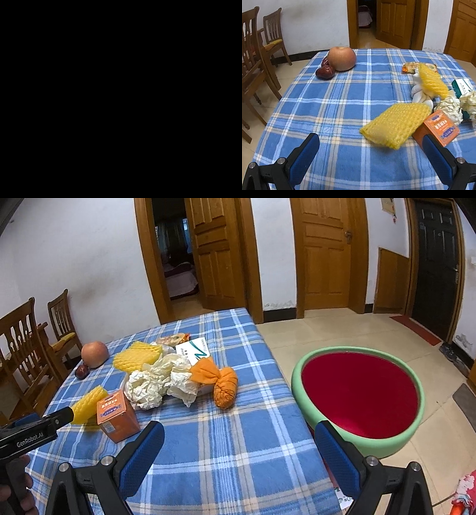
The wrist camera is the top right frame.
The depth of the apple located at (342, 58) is 29 cm.
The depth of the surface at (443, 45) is 134 cm.
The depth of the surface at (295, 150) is 8 cm.
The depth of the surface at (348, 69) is 33 cm.
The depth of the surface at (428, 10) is 105 cm.
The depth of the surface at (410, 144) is 16 cm.
